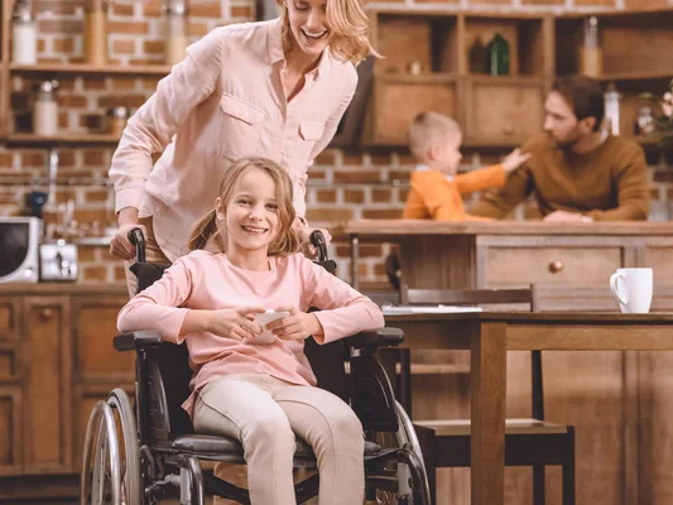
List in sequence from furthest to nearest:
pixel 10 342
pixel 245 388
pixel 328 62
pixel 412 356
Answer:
pixel 10 342 → pixel 412 356 → pixel 328 62 → pixel 245 388

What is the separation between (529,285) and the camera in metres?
6.13

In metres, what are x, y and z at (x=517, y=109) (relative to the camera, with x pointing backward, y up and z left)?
(-8.92, 0.60, -0.76)

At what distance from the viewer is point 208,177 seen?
448cm

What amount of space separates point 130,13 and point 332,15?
497cm

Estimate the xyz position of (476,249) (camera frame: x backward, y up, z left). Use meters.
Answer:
(-6.38, 0.01, -0.42)

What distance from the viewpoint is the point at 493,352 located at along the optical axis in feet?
13.6

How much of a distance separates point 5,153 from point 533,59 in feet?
7.56

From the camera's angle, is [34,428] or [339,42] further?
[34,428]

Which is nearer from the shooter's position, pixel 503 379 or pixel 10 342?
pixel 503 379

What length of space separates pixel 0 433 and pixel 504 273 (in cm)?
236

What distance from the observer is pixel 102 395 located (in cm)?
797

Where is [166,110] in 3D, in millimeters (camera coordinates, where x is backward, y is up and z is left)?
(-4404, 296, 355)

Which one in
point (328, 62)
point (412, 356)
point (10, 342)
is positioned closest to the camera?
point (328, 62)

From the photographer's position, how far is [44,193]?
28.3ft

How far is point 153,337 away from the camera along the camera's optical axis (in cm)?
362

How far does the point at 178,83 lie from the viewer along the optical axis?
14.3ft

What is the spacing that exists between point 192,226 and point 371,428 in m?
0.65

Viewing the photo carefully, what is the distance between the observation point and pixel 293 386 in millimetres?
3903

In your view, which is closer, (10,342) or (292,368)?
(292,368)

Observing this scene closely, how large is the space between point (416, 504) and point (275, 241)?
2.67ft

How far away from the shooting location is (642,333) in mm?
4235

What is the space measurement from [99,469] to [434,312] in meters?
0.82
